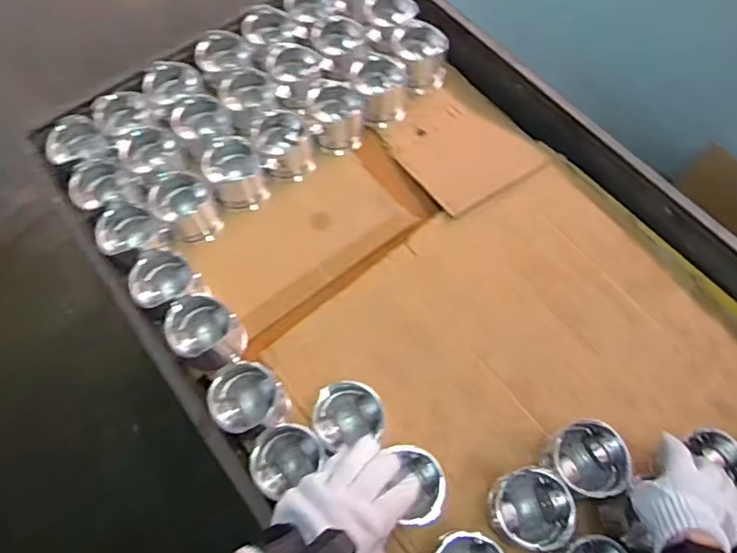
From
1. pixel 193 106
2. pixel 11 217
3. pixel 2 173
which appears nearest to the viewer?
pixel 193 106

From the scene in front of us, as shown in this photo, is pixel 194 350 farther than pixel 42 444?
No

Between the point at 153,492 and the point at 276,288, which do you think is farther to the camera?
the point at 153,492

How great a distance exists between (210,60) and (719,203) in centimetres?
117.4

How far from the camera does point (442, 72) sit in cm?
104.8

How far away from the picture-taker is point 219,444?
2.378 ft

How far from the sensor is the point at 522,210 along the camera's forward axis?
0.902m

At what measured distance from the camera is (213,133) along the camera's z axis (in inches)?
37.64

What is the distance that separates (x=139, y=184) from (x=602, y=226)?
0.724m

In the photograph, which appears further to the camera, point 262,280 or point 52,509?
point 52,509

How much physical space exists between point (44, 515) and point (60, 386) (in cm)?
29.5

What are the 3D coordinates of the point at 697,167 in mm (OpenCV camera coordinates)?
(772, -257, 1366)

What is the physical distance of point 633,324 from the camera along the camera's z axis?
839 mm

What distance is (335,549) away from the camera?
0.425 m

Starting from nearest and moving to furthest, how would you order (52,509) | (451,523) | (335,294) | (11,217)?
1. (451,523)
2. (335,294)
3. (52,509)
4. (11,217)

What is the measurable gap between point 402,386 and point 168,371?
31.5 cm

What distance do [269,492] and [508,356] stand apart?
0.375 m

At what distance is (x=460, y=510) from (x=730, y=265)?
52.3 centimetres

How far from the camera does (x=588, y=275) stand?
86.0 cm

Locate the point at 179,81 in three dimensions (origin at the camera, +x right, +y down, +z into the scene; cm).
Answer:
(-32.2, -33.3, 99.3)

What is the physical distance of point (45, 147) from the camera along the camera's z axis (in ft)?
3.052

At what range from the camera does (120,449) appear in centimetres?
138.9

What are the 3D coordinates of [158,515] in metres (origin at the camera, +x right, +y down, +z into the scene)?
(-0.485, 0.553, 1.344)
